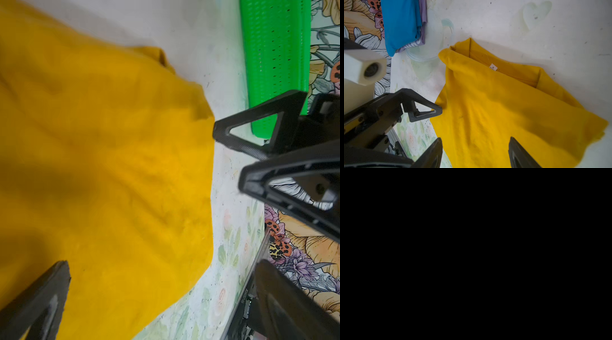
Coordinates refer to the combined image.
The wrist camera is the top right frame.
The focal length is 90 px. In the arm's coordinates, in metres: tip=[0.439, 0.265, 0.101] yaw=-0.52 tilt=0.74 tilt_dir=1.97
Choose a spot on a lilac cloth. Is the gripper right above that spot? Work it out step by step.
Lilac cloth: pixel (423, 22)
Spot straight below the gripper: (496, 123)
Offset right in the image ≈ -0.228 m
Offset up in the image ≈ 0.220 m
Image right, in the arm's axes = (cos(yaw), sin(yaw)) = (cos(-0.52), sin(-0.52)) = (0.868, -0.497)
Image up, in the arm's axes = (-sin(yaw), cos(yaw)) = (0.497, 0.868)
Move = offset right × image right + offset up × image up = -0.228 × (0.868, -0.497) + 0.220 × (0.497, 0.868) = (-0.089, 0.304) m
Target = tip + move = (0.439, 0.265) + (-0.089, 0.304) = (0.350, 0.569) m
Distance to move = √((-0.089)² + 0.304²) = 0.317 m
Lined up (within 0.02 m)? 0.317 ≥ 0.02, so no
